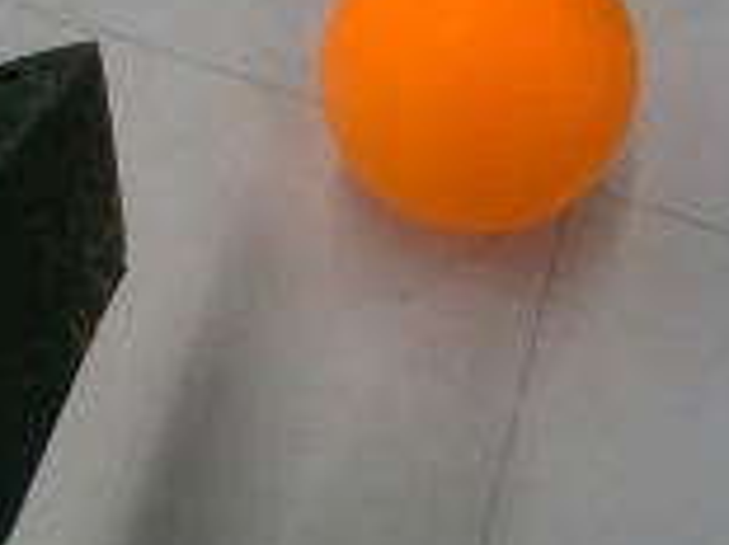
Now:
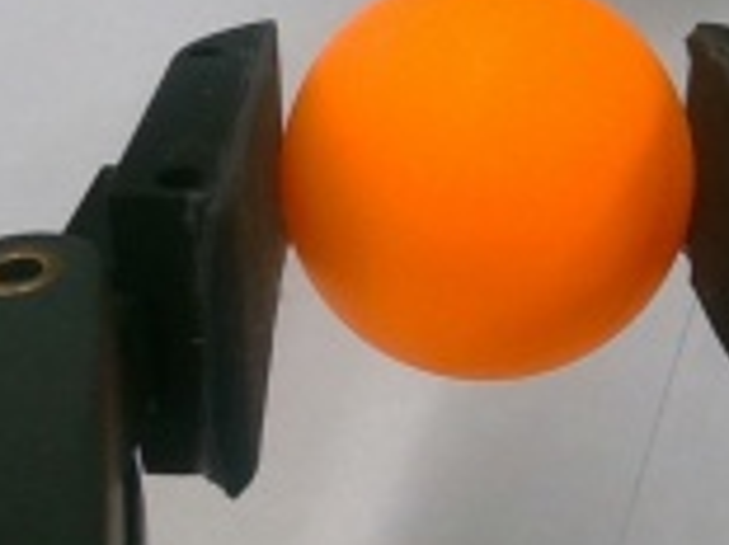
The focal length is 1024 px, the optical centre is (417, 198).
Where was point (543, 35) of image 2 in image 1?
moved
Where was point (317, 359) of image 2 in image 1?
out of view
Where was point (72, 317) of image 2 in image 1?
on the gripper
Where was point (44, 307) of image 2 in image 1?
on the gripper
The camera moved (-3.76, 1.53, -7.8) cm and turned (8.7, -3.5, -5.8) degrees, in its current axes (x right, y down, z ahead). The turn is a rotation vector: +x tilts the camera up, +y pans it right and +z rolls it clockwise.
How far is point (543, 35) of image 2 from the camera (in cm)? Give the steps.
Match in image 1: it moved, so can't triangulate
Depth by eye ≈ 8.4 cm
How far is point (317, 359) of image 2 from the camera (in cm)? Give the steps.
Match in image 1: out of view, so can't triangulate
Depth by eye ≈ 19.3 cm
